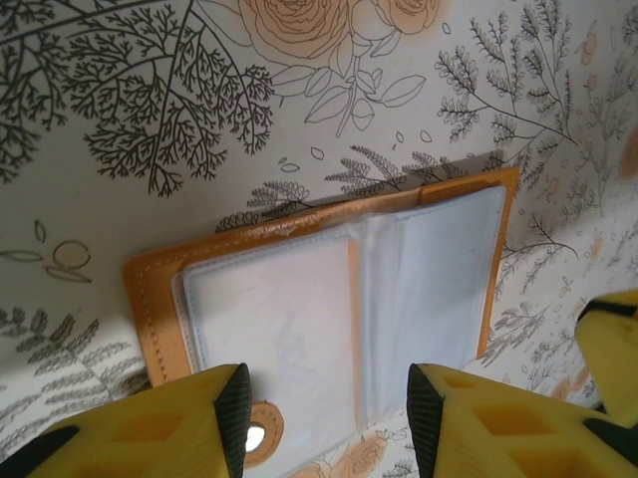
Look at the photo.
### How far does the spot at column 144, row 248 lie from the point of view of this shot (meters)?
Somewhere near 0.101m.

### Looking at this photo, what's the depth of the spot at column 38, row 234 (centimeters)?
That's 8.8cm.

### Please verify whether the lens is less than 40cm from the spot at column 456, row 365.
yes

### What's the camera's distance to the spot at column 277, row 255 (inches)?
Somewhere near 4.6in.

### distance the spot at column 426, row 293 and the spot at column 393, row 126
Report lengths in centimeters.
~6.8cm

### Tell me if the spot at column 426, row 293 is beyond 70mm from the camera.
yes

